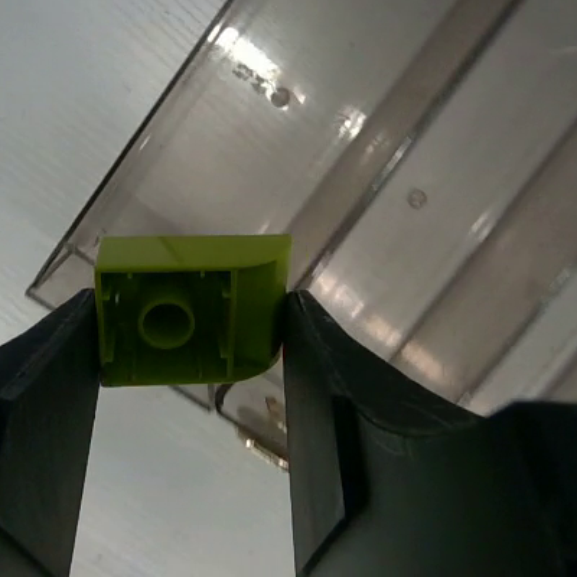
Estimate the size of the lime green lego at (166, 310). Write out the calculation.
Physical size ≈ 4.2 cm
Opposite edges: (98, 311), (280, 309)
Size in pixels = √((280 - 98)² + (311 - 309)²) = 182 px
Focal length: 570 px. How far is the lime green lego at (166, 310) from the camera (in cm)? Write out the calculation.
Distance from the camera = focal length · physical size / size in pixels = 570 · 4.2 / 182 = 13.2 cm
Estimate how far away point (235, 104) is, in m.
0.248
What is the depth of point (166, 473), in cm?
28.0
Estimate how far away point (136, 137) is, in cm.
24.9
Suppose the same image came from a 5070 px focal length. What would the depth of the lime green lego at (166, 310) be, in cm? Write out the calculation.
Distance from the camera = focal length · physical size / size in pixels = 5070 · 4.2 / 182 = 117.0 cm
